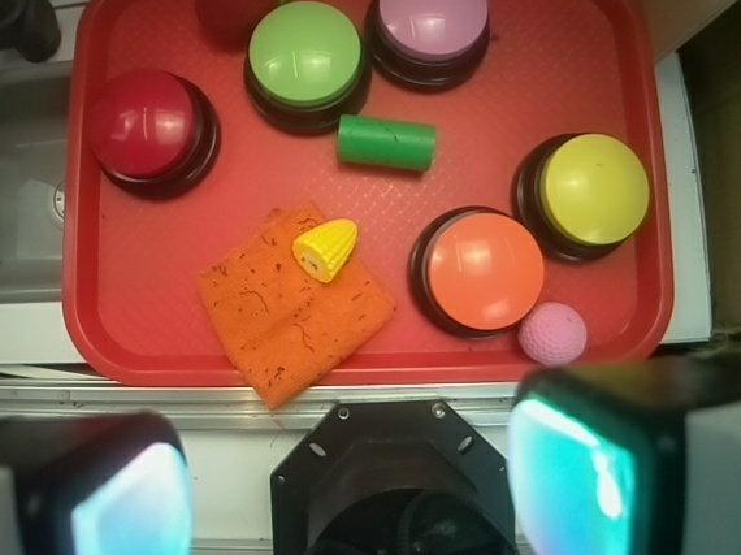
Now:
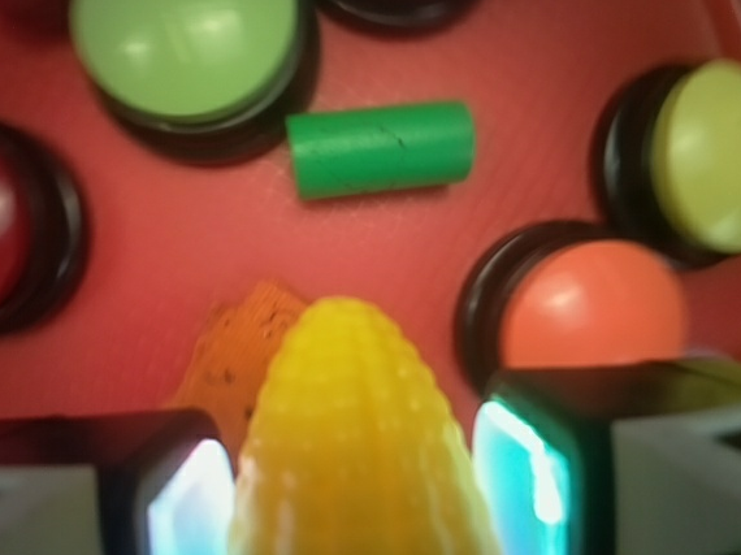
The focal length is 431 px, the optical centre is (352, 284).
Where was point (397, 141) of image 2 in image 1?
[393, 136]
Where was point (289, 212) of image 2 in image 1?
[329, 169]
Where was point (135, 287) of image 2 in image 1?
[234, 189]
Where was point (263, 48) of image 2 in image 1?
[337, 77]
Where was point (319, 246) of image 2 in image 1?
[341, 191]
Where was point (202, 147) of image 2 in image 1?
[293, 121]
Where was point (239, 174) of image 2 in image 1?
[308, 142]
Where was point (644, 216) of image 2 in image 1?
[533, 214]
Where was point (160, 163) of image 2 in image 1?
[267, 126]
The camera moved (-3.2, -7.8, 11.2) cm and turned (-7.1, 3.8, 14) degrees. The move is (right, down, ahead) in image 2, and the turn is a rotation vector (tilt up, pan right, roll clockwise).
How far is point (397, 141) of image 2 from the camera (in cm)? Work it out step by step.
In image 1: (393, 136)
Lens distortion: small
Without the rotation = (393, 136) rotated by (7.1, -3.8, -14) degrees = (320, 72)
Disparity in x = 320 - 397 = -77 px
Pixels from centre = 320 - 352 = -32 px
Depth = (focal length * move right - pixels from centre * move ahead) / disparity = (431 * (-3.2) - (-32) * 11.2) / (-77) = (-1379.2 - (-358.4)) / (-77) = -1020.8 / (-77) = 13.3 cm
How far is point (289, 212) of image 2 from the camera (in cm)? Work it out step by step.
In image 1: (329, 169)
Lens distortion: small
Without the rotation = (329, 169) rotated by (7.1, -3.8, -14) degrees = (264, 122)
Disparity in y = 122 - 212 = -90 px
Pixels from centre = 122 - 284 = -162 px
Depth = (focal length * move down - pixels from centre * move ahead) / disparity = (431 * (-7.8) - (-162) * 11.2) / (-90) = (-3361.8 - (-1814.4)) / (-90) = -1547.4 / (-90) = 17.2 cm
